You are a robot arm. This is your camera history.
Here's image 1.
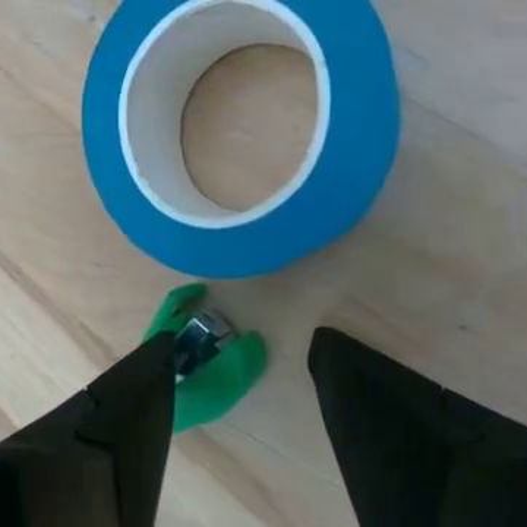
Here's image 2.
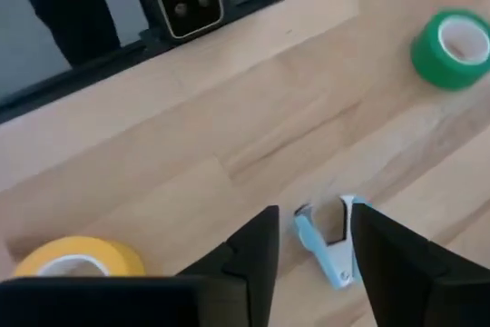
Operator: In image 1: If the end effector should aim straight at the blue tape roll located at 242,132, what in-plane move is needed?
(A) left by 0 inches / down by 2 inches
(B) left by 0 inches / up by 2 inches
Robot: B
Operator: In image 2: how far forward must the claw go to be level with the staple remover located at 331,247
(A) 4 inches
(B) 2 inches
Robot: B
